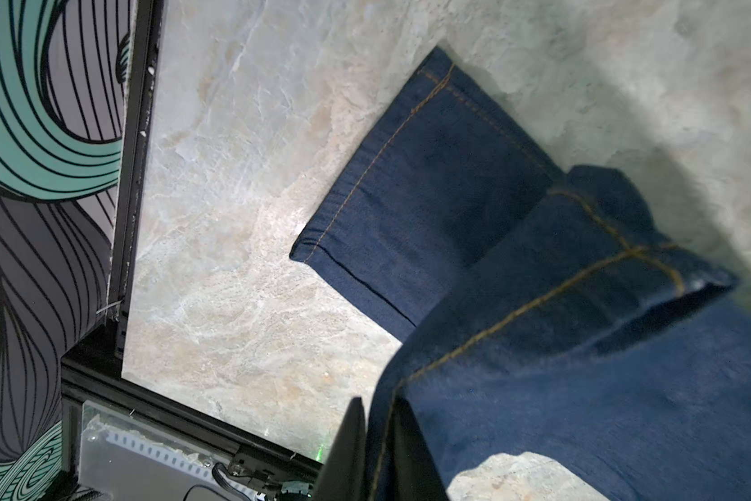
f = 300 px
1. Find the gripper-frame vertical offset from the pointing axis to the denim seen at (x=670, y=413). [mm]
137 mm down.
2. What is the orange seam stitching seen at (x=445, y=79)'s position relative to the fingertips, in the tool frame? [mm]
43 mm to the right, 86 mm up, 130 mm forward.
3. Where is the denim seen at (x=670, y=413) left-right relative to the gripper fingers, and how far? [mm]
239 mm to the right.
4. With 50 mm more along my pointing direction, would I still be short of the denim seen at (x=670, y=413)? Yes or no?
Yes.
